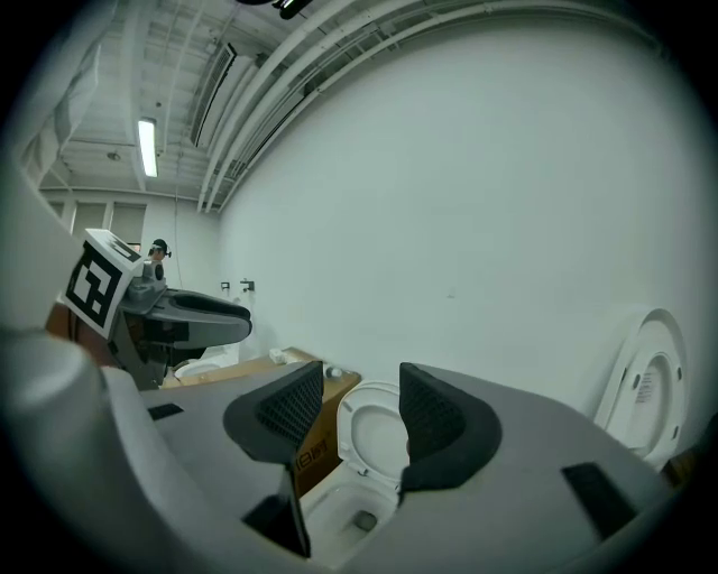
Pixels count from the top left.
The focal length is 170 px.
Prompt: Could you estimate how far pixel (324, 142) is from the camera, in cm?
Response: That's 89 cm.

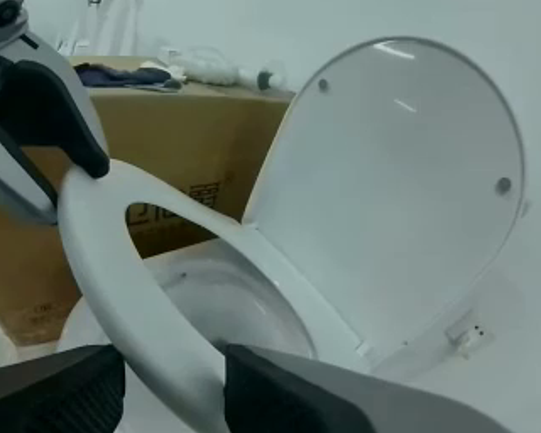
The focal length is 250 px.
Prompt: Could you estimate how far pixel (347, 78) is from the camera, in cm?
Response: That's 37 cm.

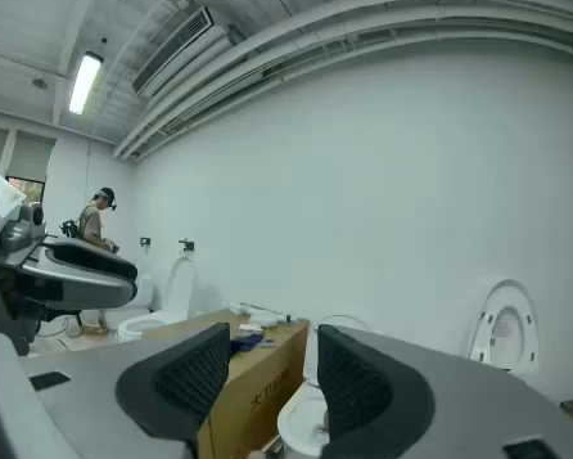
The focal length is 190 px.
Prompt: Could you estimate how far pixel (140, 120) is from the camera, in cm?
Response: That's 193 cm.

